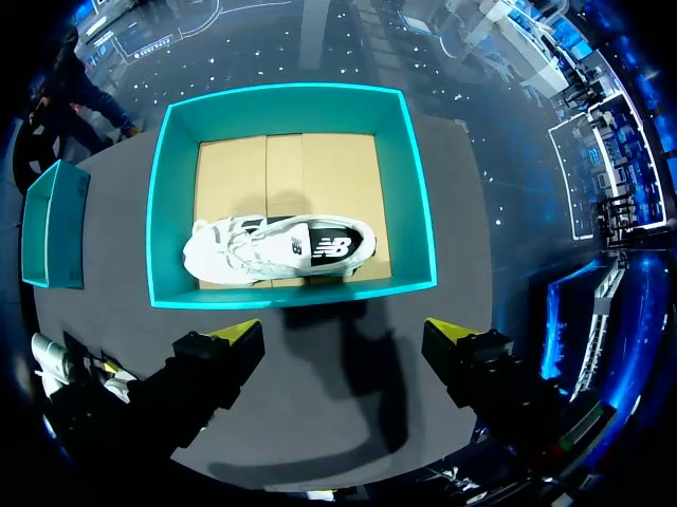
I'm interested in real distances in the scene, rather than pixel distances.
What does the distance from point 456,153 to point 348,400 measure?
60.3 centimetres

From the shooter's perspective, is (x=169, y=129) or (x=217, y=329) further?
(x=217, y=329)

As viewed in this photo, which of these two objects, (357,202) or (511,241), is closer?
(357,202)

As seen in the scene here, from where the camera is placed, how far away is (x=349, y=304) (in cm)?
38.5

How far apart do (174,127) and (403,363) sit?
0.59 metres

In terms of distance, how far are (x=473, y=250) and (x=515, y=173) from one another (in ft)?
3.08

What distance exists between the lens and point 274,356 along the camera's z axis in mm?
352

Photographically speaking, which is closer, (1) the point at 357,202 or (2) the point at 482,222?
(1) the point at 357,202

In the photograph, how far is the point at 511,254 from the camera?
4.172 feet

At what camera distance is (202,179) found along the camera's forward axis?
34.8cm

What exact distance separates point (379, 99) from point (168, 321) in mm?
548

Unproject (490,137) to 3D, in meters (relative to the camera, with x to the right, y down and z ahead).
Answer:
(0.735, -0.531, 0.855)

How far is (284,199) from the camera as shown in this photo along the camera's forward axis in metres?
0.38

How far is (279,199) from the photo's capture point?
0.37 metres

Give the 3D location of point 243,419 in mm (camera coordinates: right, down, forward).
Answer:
(-206, 365, 322)

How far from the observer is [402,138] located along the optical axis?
304 millimetres

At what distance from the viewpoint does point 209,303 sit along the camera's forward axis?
0.22 m

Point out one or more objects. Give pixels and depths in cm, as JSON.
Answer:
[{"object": "teal shoebox", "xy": [415, 194], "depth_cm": 29.2}]
